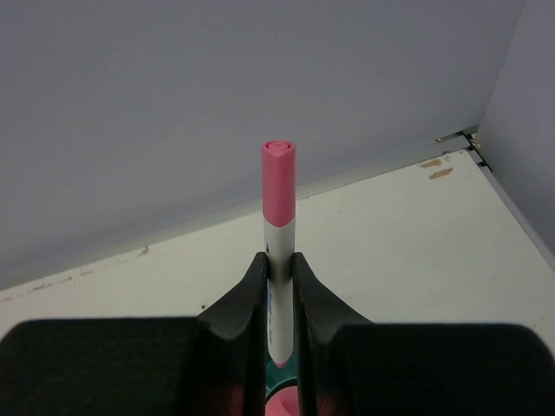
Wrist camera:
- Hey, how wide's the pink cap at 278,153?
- The pink cap at 278,153: about 1.2 centimeters.
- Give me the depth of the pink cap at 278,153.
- 11.8 centimeters.
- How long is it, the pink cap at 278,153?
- About 3.2 centimeters.
